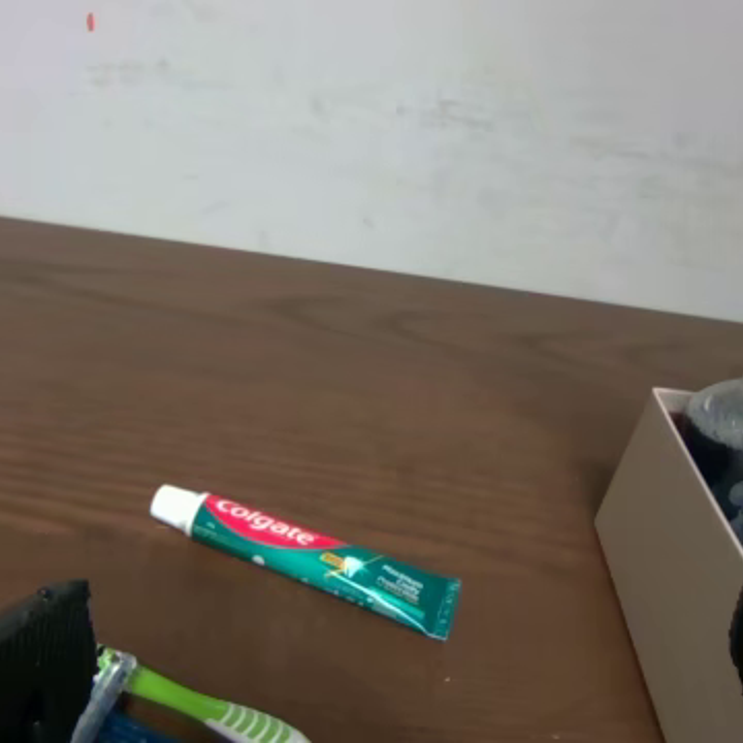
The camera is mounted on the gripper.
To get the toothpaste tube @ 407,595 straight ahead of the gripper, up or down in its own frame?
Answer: down
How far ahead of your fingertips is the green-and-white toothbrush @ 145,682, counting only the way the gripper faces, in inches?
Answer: 3.8 inches
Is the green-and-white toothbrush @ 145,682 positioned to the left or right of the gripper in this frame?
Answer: left
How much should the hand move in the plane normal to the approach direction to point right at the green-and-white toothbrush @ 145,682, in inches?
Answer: left: 3.6 inches, then down: 5.3 inches
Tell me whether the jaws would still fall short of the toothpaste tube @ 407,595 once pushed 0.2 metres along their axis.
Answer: nope
